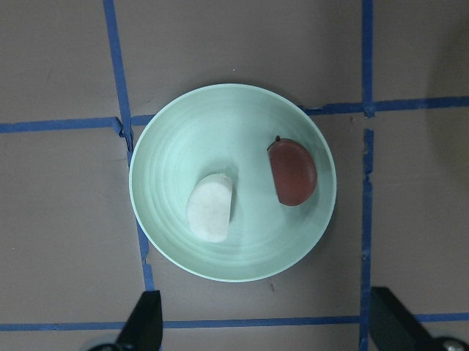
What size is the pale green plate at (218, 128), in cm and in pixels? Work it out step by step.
Physical size: about 19.8 cm
Opposite edges: (130, 182), (335, 182)
Size in pixels = 335 - 130 = 205 px
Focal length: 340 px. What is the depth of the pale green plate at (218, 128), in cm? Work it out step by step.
Distance = focal length * physical size / size in pixels = 340 * 19.8 / 205 = 32.8 cm
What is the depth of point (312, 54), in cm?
32.2
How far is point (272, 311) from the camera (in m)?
0.390
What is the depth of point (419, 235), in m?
0.361
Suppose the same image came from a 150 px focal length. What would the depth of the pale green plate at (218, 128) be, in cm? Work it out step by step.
Distance = focal length * physical size / size in pixels = 150 * 19.8 / 205 = 14.5 cm
